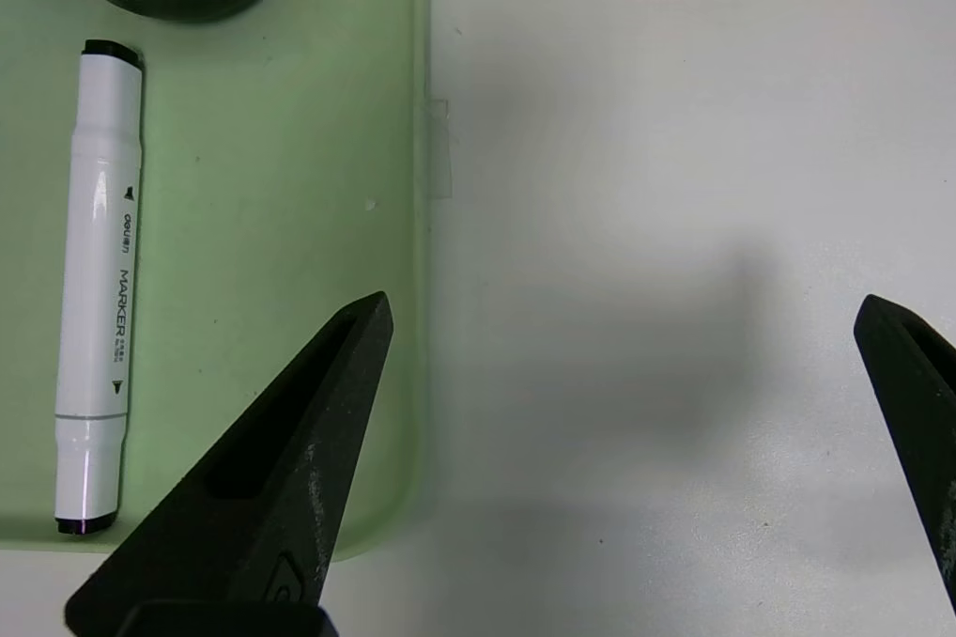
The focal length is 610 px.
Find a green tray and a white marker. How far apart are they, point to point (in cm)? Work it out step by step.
Green tray: pixel (282, 205), depth ~ 19.3 cm
White marker: pixel (106, 147), depth ~ 18.5 cm
Difference across the image ~ 5.3 cm
Depth difference = 19.3 - 18.5 = 0.8 cm
Distance = sqrt(difference across the image**2 + depth difference**2) = sqrt(5.3**2 + 0.8**2) = 5.4 cm
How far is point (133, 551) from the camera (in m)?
0.070
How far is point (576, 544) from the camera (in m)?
0.185
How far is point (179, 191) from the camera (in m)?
0.196
